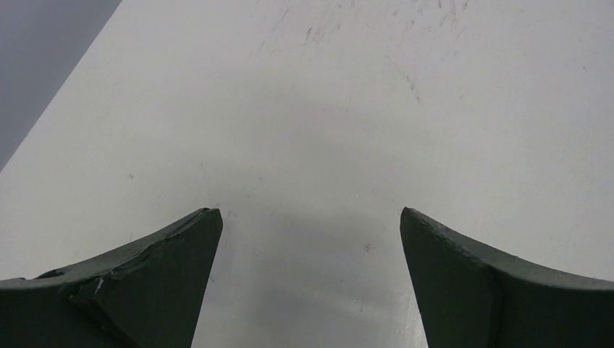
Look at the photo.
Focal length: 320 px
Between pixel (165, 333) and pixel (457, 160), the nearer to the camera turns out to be pixel (165, 333).
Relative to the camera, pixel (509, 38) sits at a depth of 24.4 centimeters.
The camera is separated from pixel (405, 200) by 20.3 centimeters.
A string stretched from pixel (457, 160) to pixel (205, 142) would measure 17.6 centimeters.
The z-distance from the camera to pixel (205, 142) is 22.6 centimeters.
